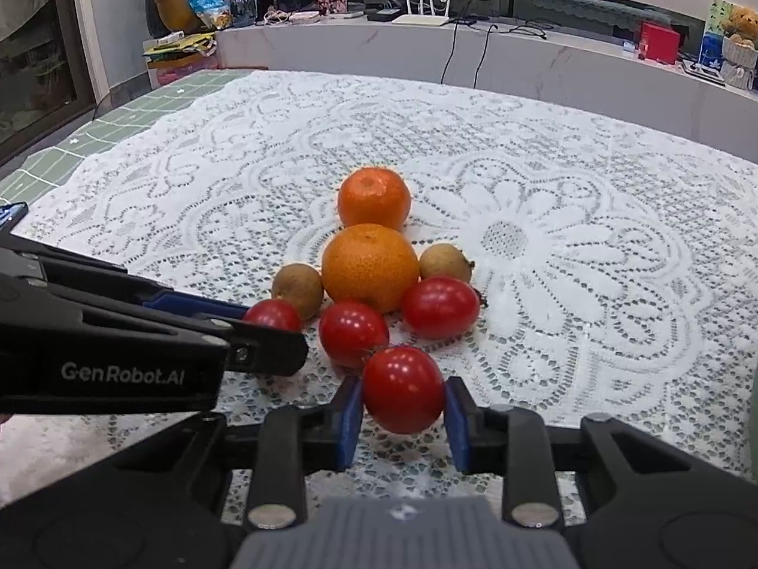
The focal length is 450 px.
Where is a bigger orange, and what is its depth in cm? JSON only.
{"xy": [369, 265], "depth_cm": 20.5}
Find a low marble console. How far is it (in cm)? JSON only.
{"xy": [582, 73], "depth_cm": 129.2}
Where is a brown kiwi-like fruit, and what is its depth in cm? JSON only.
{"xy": [296, 284], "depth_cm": 21.3}
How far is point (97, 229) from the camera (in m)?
0.301
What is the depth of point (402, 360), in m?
0.144
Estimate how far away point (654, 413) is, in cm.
17.6
